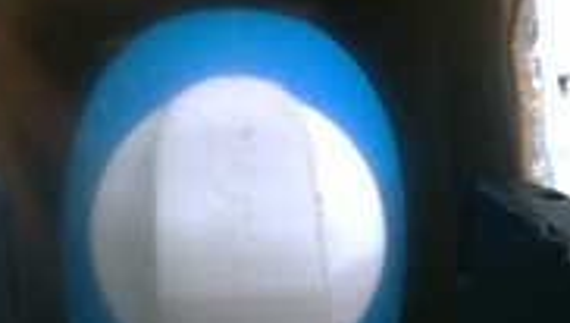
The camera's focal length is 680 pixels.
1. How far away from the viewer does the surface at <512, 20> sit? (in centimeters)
10.7 centimeters.
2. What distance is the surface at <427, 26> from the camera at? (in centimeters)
14.0 centimeters.
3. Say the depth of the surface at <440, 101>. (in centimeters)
13.7 centimeters.
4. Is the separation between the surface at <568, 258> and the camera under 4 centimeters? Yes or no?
No.
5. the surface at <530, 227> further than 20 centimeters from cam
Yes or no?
No.
